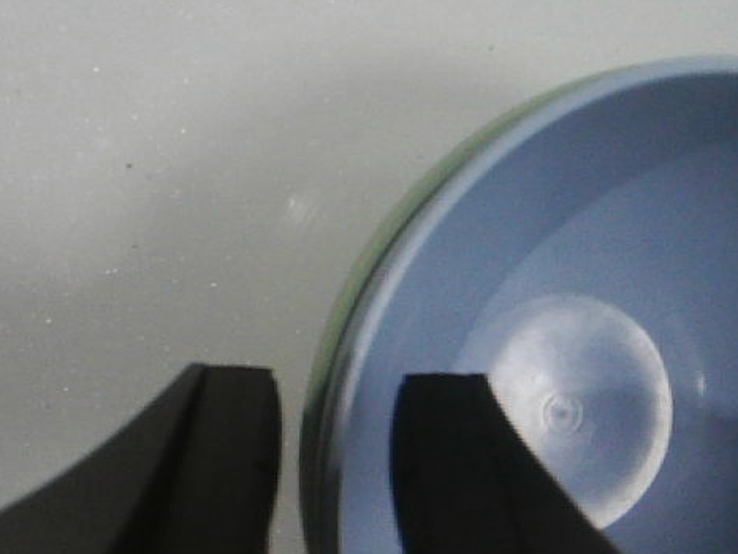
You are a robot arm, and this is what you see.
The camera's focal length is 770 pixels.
Of point (178, 461) and point (81, 356), the one farther from the camera is point (81, 356).
The depth of the blue bowl seen at (632, 298) is 17 cm.
Between point (334, 190) and point (422, 478), the one closer to the camera is point (422, 478).
